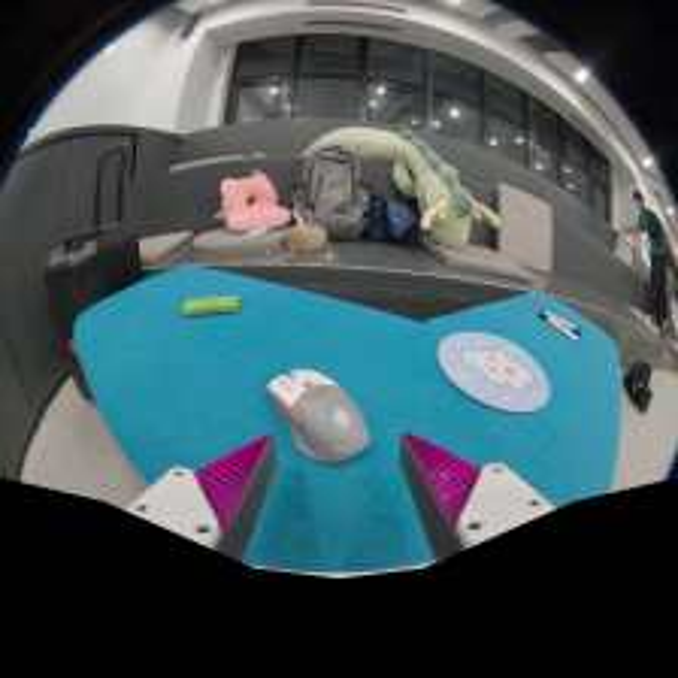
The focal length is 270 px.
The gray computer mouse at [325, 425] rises 4 centimeters from the work surface.
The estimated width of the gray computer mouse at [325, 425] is 6 centimeters.
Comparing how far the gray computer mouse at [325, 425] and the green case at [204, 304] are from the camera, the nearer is the gray computer mouse.
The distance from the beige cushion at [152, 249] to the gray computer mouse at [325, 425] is 102 centimeters.
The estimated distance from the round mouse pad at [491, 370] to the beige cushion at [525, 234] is 132 centimeters.
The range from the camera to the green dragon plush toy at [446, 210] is 91 centimeters.
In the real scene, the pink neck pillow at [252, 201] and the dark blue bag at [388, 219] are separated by 63 centimeters, point to point.
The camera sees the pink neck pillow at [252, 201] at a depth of 107 centimeters.
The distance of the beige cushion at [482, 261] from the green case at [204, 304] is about 99 centimeters.
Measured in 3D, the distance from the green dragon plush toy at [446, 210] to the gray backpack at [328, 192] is 50 centimeters.
